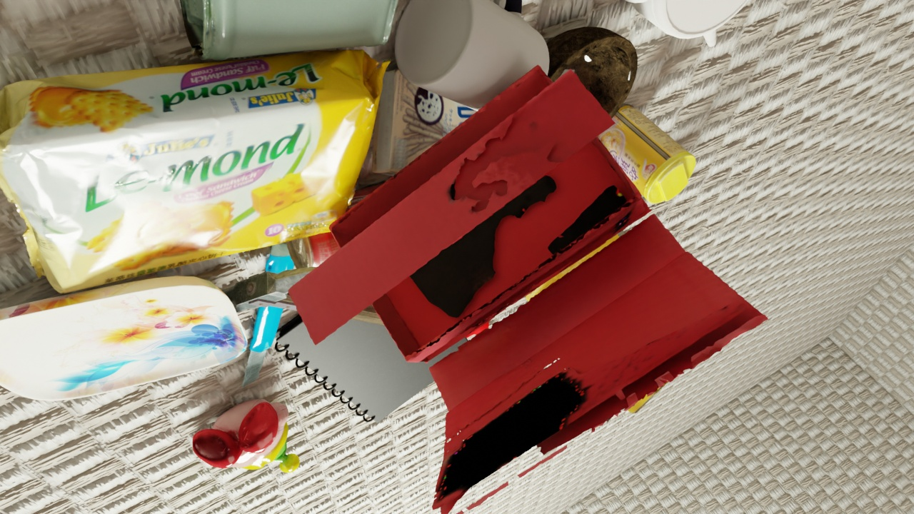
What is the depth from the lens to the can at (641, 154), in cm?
73.7
